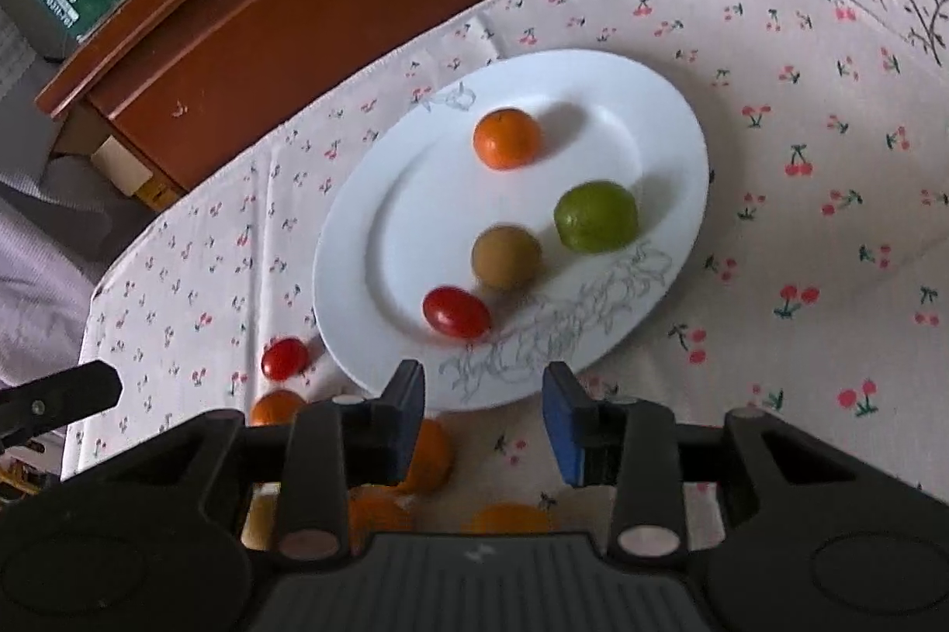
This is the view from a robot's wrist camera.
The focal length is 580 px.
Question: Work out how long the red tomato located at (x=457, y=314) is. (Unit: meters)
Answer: About 0.030 meters

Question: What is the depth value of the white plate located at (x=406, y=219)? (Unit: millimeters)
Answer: About 304 millimeters

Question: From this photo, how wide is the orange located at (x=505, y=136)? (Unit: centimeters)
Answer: About 3.3 centimeters

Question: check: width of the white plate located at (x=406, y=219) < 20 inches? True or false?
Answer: True

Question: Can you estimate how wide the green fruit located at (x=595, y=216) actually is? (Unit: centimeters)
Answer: About 3.3 centimeters

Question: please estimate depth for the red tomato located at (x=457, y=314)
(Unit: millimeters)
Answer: About 232 millimeters

